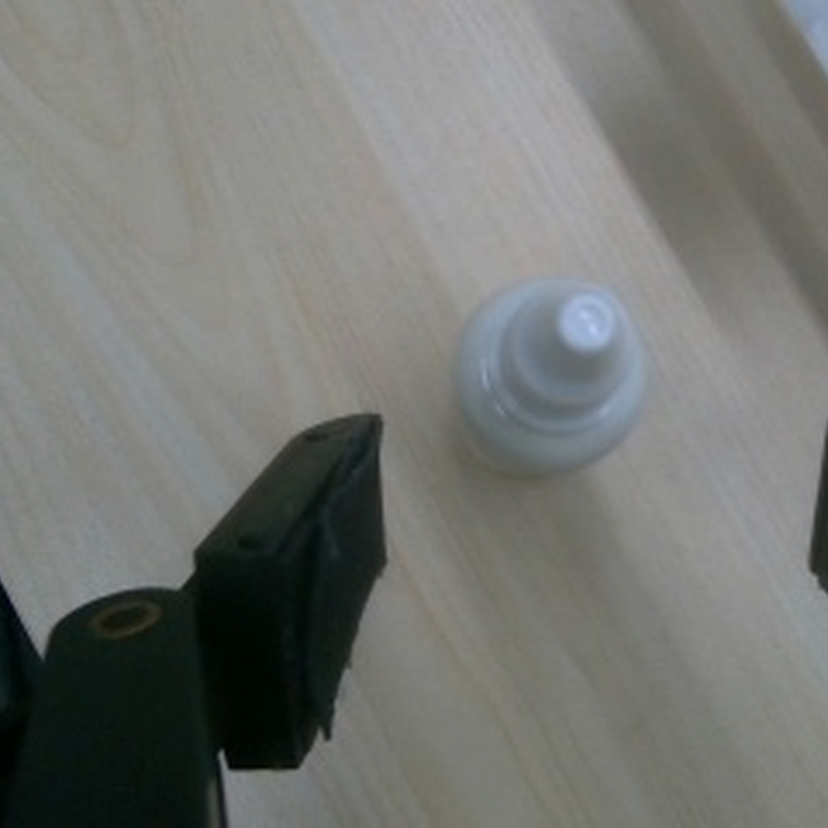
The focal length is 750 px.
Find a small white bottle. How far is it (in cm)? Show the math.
Pixel: (550, 360)
Edge pixels: (457, 377), (646, 377)
Span in the image = 646 - 457 = 189 px
Actual span ~ 4.2 cm
Depth = focal length * actual span / span in the image = 750 * 4.2 / 189 = 16.7 cm
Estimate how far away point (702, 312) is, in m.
0.170
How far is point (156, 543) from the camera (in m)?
0.153
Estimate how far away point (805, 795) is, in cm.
16.3
